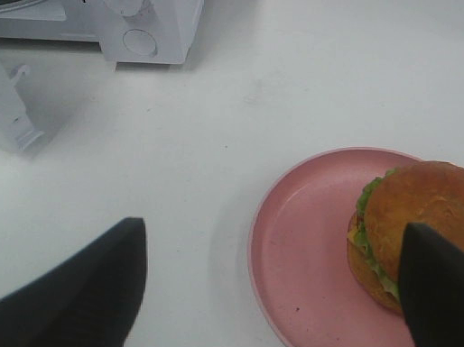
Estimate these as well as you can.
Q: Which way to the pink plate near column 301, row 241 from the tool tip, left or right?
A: right
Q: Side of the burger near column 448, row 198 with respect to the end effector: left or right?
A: right
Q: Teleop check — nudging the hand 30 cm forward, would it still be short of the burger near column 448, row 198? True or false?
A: false
